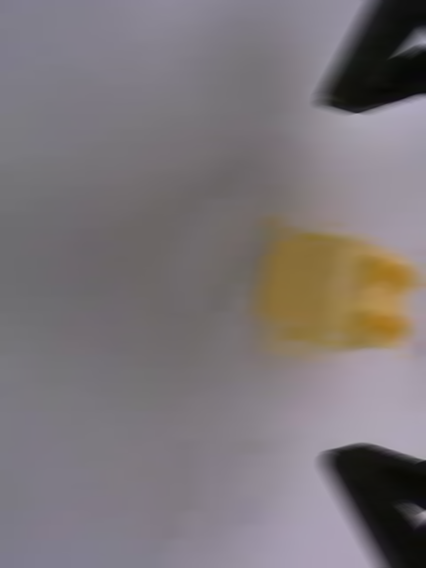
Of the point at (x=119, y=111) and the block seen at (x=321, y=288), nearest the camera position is the point at (x=119, y=111).
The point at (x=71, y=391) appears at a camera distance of 7.7 cm.
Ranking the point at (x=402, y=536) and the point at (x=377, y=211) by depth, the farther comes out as the point at (x=377, y=211).
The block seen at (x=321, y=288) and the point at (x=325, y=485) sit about 9.0 cm from each other.
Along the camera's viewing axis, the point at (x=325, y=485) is 14.3 cm out.
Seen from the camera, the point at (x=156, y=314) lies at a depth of 8.8 cm.
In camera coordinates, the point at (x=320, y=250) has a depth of 11.1 cm.
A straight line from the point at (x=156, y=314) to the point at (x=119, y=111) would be 4.8 cm long.
